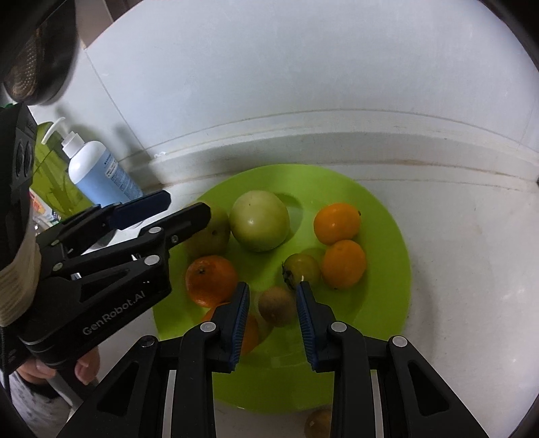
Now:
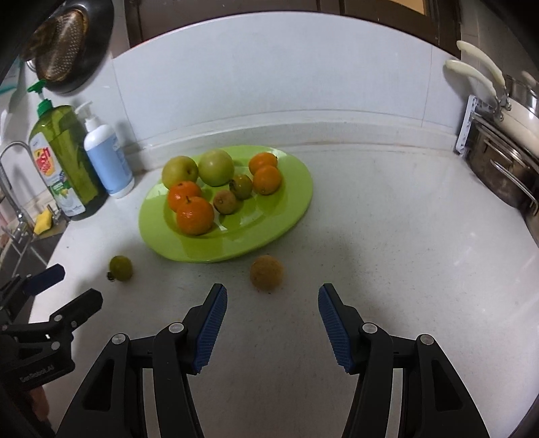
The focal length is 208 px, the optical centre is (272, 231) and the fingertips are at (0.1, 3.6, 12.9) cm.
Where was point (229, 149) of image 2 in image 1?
[278, 170]
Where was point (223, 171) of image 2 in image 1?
[270, 232]
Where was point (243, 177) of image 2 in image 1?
[304, 257]
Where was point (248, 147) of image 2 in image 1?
[308, 168]
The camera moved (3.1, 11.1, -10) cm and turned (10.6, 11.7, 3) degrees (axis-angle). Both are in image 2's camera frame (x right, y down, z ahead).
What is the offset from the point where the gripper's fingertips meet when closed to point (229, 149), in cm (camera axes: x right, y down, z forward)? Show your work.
Match in image 1: (278, 170)
Lens distortion: too large to triangulate
Depth by eye ≈ 31.4 cm
Right of the camera ≈ -6.9 cm
Down from the camera ≈ -13.3 cm
From the fingertips = (right, down, depth) - fingertips = (-6.9, -13.3, 31.4) - (0.1, 3.6, 12.9) = (-7.0, -16.9, 18.5) cm
Is that point where the fingertips would close? no
